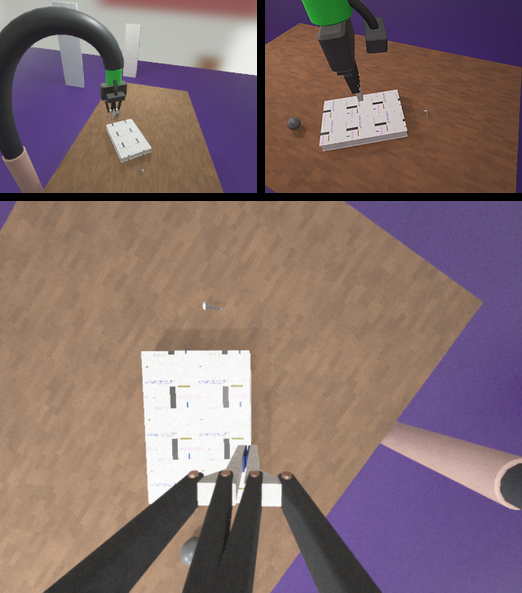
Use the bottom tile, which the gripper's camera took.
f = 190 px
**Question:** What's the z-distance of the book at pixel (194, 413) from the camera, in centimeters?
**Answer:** Roughly 31cm from the viewpoint.

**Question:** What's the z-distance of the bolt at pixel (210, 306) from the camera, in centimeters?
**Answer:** Roughly 32cm from the viewpoint.

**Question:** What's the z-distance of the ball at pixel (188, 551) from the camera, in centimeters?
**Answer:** Roughly 32cm from the viewpoint.

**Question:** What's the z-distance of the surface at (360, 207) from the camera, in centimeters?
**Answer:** Roughly 119cm from the viewpoint.

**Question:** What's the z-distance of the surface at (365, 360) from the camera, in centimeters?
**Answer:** Roughly 33cm from the viewpoint.

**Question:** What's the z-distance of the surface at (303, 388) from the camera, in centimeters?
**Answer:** Roughly 33cm from the viewpoint.

